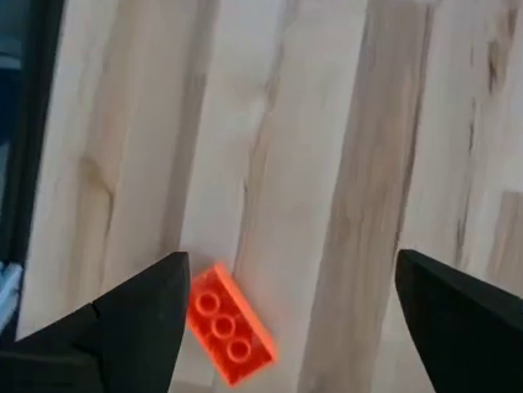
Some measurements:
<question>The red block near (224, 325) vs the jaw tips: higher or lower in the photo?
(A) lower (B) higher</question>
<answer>A</answer>
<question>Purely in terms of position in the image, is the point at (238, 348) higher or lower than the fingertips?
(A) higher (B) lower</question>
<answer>B</answer>
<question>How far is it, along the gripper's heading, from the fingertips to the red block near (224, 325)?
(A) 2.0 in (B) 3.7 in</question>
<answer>B</answer>
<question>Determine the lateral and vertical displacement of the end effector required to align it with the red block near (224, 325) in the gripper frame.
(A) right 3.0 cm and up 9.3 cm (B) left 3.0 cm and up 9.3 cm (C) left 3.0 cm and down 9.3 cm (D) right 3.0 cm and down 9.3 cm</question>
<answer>C</answer>
